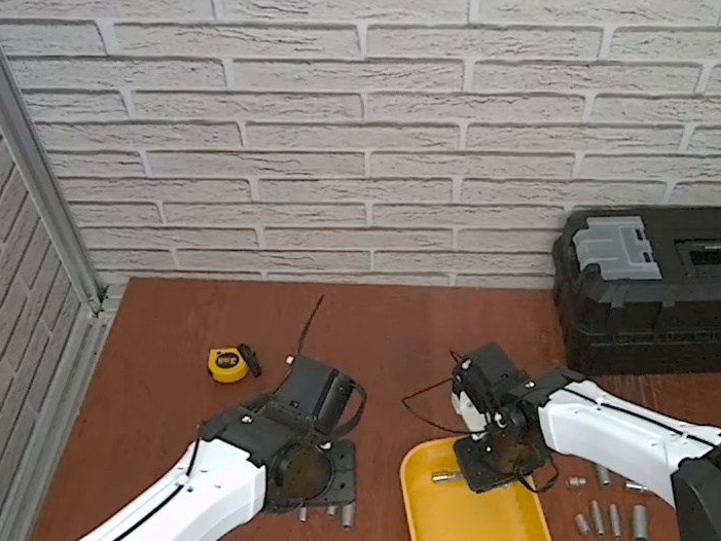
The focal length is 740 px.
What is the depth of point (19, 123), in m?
1.00
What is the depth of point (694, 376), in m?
1.13
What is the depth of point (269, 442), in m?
0.60
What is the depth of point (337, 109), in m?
1.02
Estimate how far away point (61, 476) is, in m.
1.02
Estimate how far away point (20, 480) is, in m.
1.06
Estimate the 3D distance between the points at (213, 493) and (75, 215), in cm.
77.8
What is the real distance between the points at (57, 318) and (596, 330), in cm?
82.9
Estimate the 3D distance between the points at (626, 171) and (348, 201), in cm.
41.8
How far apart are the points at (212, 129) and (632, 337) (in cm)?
65.3
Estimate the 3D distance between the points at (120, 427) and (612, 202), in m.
0.80
